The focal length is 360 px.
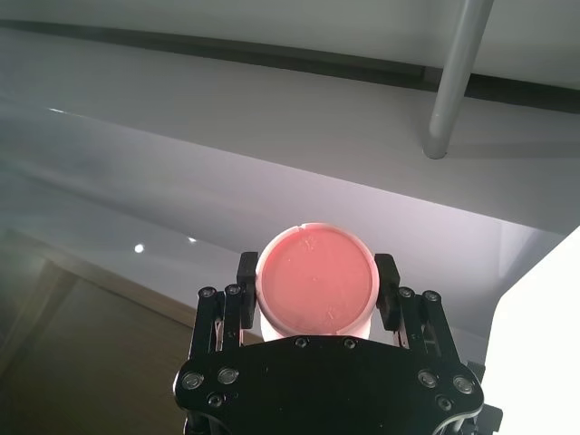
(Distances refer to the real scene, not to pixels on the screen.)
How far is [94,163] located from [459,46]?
1150mm

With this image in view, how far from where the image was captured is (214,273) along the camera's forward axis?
132.9 centimetres

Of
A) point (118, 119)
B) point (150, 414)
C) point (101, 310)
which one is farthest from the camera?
point (101, 310)

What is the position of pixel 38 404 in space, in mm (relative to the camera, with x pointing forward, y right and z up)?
(1140, -817, -590)

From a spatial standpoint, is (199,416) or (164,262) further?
(164,262)

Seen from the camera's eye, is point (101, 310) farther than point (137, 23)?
Yes

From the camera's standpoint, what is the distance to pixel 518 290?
684mm

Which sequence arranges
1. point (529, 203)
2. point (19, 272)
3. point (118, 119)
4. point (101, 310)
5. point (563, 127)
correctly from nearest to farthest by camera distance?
1. point (529, 203)
2. point (563, 127)
3. point (118, 119)
4. point (101, 310)
5. point (19, 272)

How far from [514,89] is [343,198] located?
0.518 metres

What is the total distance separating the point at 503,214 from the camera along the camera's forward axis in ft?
2.166

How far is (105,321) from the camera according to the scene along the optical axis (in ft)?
4.158

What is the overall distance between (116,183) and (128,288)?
1.287 ft

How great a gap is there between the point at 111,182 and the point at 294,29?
0.836 metres

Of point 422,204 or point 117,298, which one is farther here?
point 117,298

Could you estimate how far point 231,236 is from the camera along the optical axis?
123.9cm

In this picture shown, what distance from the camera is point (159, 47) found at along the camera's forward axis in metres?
1.203

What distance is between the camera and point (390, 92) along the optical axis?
3.050 ft

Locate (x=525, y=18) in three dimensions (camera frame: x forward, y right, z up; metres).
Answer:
(0.704, 0.464, 0.404)

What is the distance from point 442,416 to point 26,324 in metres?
1.606

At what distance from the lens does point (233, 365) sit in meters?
0.108

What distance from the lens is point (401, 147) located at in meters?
0.800

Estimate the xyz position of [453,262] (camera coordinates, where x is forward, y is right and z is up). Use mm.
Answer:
(820, 372, -95)

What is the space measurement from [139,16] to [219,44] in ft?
0.857
